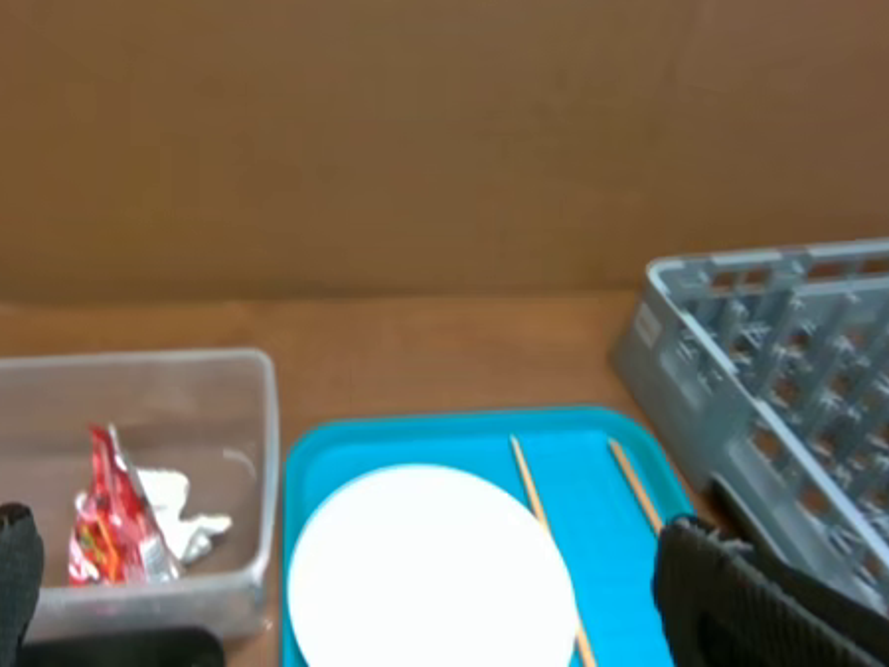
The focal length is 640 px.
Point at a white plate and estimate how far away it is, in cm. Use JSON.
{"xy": [431, 585], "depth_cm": 44.2}
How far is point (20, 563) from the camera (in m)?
0.09
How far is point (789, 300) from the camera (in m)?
0.60
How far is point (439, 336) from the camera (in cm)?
64.9
